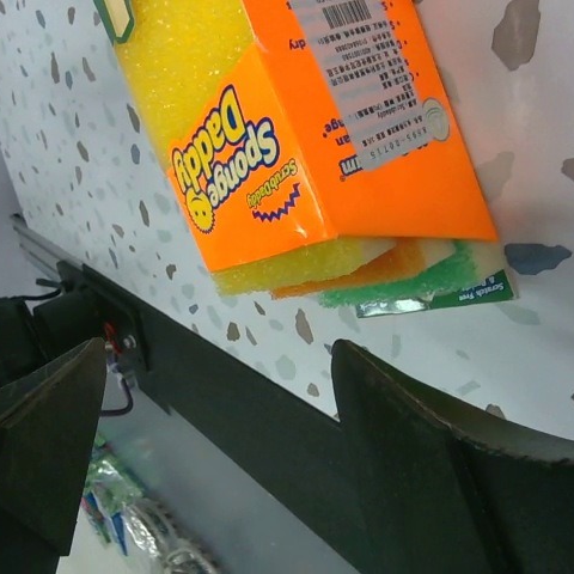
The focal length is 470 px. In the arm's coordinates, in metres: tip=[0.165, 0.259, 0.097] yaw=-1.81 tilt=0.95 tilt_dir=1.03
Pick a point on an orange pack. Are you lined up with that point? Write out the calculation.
Orange pack: at (328, 138)
Spot straight below the gripper: (389, 262)
Gap right in the picture ≈ 0.009 m, ignoring height (the point only appears left of the landing spot because of the viewpoint)
Gap up in the picture ≈ 0.065 m
Picture right, in the arm's axes = (cos(yaw), sin(yaw)) = (cos(-1.81), sin(-1.81)) = (-0.237, -0.972)
Picture up, in the arm's axes = (-sin(yaw), cos(yaw)) = (0.972, -0.237)
Move = gap right × picture right + gap up × picture up = 0.009 × (-0.237, -0.972) + 0.065 × (0.972, -0.237) = (0.061, -0.024) m
Target = tip + move = (0.165, 0.259) + (0.061, -0.024) = (0.226, 0.235) m
Distance to move = √(0.061² + (-0.024)²) = 0.066 m
Lined up (within 0.02 m)? 0.066 ≥ 0.02, so no
